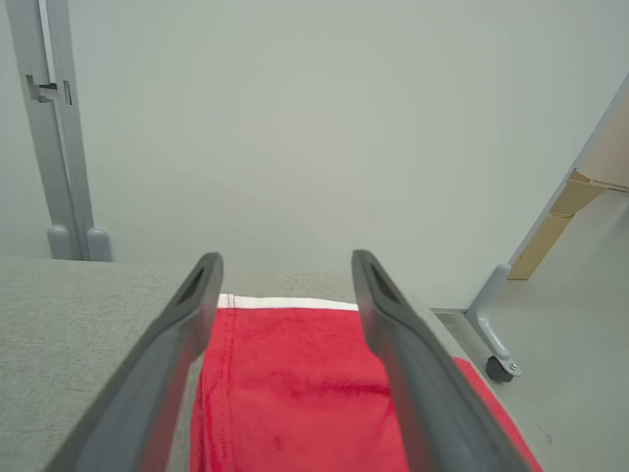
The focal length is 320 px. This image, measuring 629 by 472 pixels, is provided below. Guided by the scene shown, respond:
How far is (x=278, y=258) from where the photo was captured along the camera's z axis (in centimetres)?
70.9

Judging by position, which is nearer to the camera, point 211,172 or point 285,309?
point 285,309

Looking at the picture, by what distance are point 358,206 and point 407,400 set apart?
2.060 ft

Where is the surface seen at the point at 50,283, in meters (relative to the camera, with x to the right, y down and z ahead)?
(-0.263, 0.048, 0.287)

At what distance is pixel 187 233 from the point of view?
2.054 ft

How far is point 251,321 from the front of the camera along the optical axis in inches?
9.23

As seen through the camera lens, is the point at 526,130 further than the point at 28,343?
Yes

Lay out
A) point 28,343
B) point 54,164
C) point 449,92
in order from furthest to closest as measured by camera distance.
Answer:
point 449,92 > point 54,164 > point 28,343

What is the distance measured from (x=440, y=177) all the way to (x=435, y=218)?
0.097m

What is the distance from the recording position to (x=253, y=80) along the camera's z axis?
51.2 centimetres

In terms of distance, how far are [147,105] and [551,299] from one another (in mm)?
1555

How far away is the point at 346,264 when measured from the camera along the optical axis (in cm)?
76.3

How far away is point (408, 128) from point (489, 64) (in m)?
0.171

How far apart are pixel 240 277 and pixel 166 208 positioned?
0.991 ft

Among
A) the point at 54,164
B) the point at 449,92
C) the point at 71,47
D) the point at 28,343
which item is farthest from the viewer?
the point at 449,92

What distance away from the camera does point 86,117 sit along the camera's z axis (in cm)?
47.4

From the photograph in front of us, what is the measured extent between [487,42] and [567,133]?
29.1cm

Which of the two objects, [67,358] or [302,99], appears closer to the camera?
[67,358]

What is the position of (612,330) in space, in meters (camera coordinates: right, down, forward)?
(1.108, 0.351, 1.297)

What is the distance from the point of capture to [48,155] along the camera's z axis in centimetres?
48.7

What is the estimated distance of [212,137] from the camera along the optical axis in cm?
54.3

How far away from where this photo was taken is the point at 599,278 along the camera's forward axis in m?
1.618

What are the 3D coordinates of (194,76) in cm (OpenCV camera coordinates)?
(-19.0, -25.3, 48.7)
